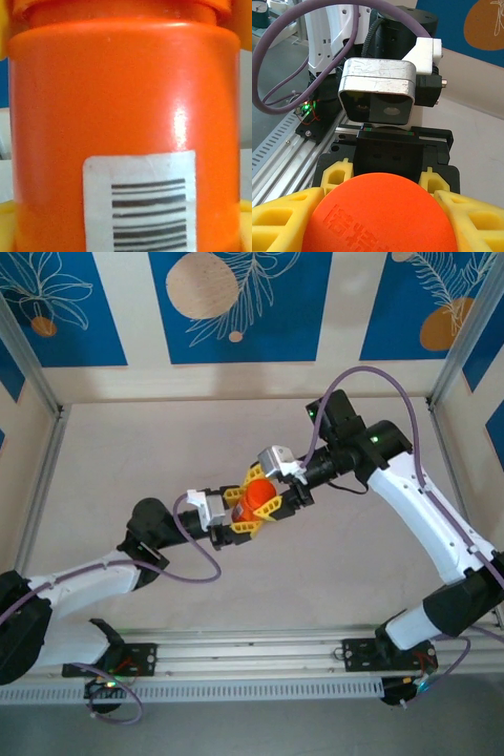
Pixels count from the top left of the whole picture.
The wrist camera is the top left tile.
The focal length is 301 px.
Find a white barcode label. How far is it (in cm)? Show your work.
Pixel: (141, 217)
Endpoints: (85, 217), (196, 216)
Apparent size = √((196 - 85)² + (217 - 216)²) = 111 px
True size ≈ 2.0 cm
Distance = focal length × true size / apparent size = 301 × 2.0 / 111 = 5.4 cm
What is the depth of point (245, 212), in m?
0.074
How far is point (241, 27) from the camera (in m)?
0.066
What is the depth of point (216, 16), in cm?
6.1
